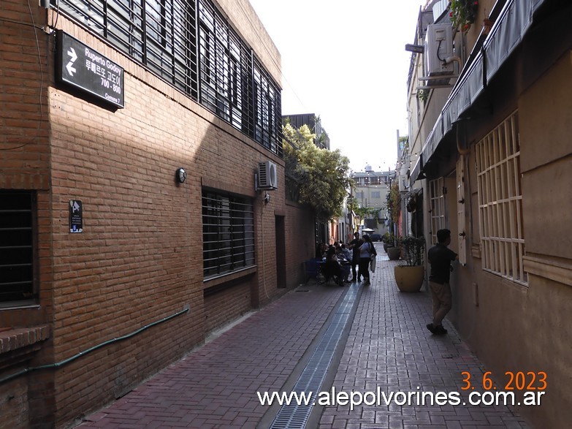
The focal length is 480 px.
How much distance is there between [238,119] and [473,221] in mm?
5833

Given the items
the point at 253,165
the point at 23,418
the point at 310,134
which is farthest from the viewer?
the point at 310,134

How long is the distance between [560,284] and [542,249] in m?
0.45

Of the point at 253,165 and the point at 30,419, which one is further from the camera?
the point at 253,165

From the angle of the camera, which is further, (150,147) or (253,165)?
(253,165)

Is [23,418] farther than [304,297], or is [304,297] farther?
[304,297]

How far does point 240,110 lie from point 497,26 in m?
7.77

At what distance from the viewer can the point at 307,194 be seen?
1683 centimetres

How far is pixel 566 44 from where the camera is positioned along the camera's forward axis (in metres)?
3.37

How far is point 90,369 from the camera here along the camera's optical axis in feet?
16.4

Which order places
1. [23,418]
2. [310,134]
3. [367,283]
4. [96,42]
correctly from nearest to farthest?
[23,418] → [96,42] → [367,283] → [310,134]

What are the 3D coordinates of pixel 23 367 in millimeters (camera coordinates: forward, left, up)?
(4359, 2381, -1382)

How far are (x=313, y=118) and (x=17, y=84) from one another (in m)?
23.7

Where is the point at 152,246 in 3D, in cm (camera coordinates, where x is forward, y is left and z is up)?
(642, 178, -43)

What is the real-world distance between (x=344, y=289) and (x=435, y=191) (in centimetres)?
492

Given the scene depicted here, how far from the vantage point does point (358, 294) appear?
538 inches

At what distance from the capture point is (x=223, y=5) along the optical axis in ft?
32.1

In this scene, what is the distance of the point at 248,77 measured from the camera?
11680 millimetres

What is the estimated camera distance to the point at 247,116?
11.5 m

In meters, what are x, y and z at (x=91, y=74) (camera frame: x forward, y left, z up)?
(5.05, 2.04, 1.46)

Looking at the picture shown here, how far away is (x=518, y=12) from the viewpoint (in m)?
3.16

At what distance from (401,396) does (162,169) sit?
426 cm

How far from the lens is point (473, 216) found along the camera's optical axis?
7.09m
